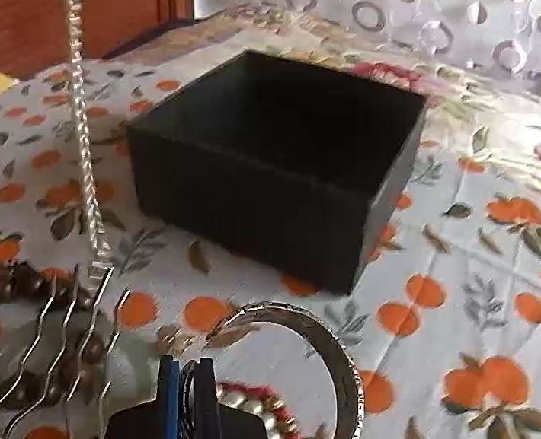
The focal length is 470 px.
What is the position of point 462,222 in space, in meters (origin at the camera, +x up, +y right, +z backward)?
(0.000, 0.117, -0.270)

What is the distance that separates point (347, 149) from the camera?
300mm

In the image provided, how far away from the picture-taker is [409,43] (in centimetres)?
196.2

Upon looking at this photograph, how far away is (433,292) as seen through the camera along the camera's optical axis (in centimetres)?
22.6

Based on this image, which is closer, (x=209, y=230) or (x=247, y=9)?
(x=209, y=230)

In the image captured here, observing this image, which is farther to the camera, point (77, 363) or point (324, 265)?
point (324, 265)

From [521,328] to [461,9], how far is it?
1957 millimetres

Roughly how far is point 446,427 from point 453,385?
0.070ft

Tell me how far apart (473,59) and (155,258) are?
203.5cm

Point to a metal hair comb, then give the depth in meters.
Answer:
(53, 351), 0.184 meters

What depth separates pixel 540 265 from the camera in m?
0.245

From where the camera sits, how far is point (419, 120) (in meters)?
0.244

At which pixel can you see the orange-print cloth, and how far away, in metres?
(532, 351), 0.199 metres

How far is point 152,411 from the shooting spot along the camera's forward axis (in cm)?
9.1

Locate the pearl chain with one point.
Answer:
(77, 78)

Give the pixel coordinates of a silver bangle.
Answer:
(330, 359)

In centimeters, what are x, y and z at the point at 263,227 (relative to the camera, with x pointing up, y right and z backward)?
(-0.3, -0.3, -21.5)

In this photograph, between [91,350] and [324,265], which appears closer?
[91,350]

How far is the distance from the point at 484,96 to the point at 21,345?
122.8 centimetres

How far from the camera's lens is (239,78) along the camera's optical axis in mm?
306

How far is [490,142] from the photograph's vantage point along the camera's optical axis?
94.1 cm

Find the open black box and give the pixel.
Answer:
(275, 157)
